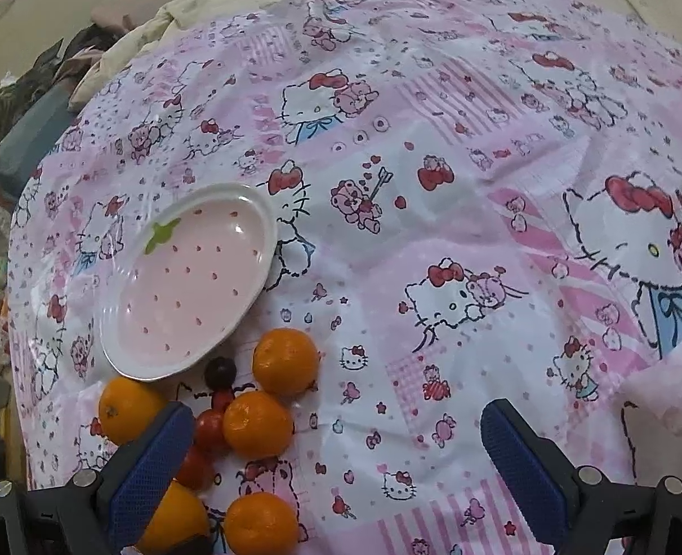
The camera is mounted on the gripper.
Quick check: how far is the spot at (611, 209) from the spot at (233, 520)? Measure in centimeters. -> 30.7 cm
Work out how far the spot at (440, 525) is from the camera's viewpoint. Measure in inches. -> 5.4 in
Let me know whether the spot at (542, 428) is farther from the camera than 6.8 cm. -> Yep
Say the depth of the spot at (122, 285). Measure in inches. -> 12.2 in
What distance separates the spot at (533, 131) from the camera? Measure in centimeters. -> 23.6 cm
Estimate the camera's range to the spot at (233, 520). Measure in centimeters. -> 15.2 cm
